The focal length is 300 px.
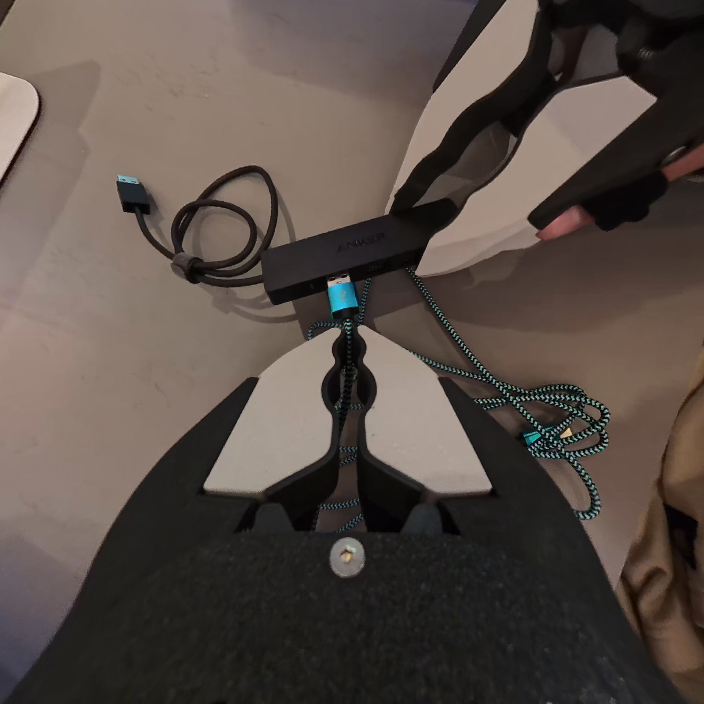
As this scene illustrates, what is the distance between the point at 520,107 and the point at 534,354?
121 millimetres

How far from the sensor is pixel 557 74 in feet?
0.41

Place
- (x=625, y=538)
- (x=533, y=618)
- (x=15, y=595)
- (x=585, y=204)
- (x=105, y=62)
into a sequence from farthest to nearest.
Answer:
(x=105, y=62)
(x=15, y=595)
(x=625, y=538)
(x=585, y=204)
(x=533, y=618)

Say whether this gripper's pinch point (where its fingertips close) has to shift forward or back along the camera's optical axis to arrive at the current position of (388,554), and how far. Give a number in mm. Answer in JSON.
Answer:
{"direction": "back", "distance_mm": 94}

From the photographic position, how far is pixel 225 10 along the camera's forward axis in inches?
9.04

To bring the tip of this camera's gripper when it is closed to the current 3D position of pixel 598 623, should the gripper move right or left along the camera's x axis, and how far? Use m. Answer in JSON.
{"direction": "right", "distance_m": 0.039}

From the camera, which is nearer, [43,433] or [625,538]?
[625,538]

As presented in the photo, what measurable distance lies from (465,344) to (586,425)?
2.95 inches

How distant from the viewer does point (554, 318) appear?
169 millimetres

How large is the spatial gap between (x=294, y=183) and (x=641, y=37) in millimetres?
172

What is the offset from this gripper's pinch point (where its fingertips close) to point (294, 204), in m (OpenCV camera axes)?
(-0.038, -0.090, 0.057)

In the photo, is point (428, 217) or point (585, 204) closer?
point (585, 204)

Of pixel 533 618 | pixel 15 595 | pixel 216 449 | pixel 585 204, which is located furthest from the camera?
pixel 15 595

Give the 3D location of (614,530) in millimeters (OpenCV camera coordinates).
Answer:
(134, 91, 151)

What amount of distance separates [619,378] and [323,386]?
0.17 m

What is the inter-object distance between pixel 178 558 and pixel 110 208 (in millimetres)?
265

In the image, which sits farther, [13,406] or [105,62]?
[105,62]

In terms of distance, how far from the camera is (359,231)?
156mm

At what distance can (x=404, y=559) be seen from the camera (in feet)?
0.16

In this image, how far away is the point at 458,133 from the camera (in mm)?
131

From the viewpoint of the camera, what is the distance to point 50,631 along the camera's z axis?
7.17 inches

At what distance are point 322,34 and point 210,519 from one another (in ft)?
1.01

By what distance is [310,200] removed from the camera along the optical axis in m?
0.20

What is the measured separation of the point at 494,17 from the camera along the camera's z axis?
0.11 meters

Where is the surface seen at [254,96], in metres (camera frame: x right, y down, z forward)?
(-0.071, -0.186, 0.216)

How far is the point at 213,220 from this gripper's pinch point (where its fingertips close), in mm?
141

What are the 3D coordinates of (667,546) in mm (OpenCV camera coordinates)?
(239, 147, 224)
